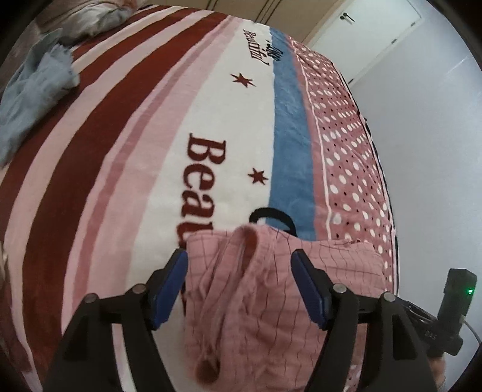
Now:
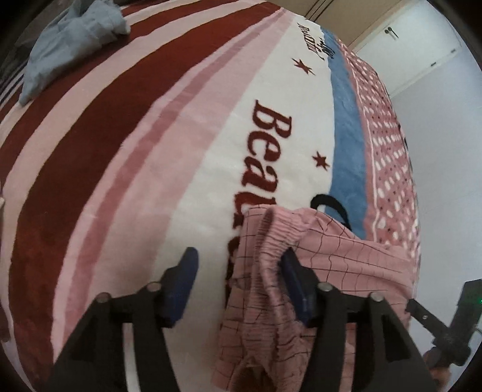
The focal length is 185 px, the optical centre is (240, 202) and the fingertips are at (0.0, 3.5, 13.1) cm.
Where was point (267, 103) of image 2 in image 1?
[201, 133]
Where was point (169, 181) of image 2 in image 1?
[125, 224]
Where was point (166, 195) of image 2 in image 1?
[125, 236]
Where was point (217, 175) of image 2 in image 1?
[161, 212]
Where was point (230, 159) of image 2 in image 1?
[170, 196]
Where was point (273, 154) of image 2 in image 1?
[208, 183]
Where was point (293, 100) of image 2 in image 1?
[229, 122]
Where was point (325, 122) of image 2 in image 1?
[263, 134]
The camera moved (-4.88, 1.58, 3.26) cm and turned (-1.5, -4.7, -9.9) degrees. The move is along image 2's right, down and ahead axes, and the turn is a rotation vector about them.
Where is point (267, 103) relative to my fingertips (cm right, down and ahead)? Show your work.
In image 1: (201, 133)
Lens distortion: too large to triangulate
Depth ≈ 20.1 cm
Right of the camera ≈ 3.4 cm
Down from the camera ≈ -12.1 cm
From the fingertips = (right, down, depth) - fingertips = (3.4, -12.1, 20.1) - (0.0, 3.5, 13.1) = (3.4, -15.6, 7.0) cm
Between the fingers? no
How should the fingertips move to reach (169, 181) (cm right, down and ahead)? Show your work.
In image 1: (125, 224)
Lens distortion: too large to triangulate
Depth ≈ 13.9 cm
Right of the camera ≈ -5.6 cm
Down from the camera ≈ -1.7 cm
From the fingertips = (right, down, depth) - fingertips = (-5.6, -1.7, 13.9) - (0.0, 3.5, 13.1) = (-5.6, -5.2, 0.8) cm
Between the fingers? no
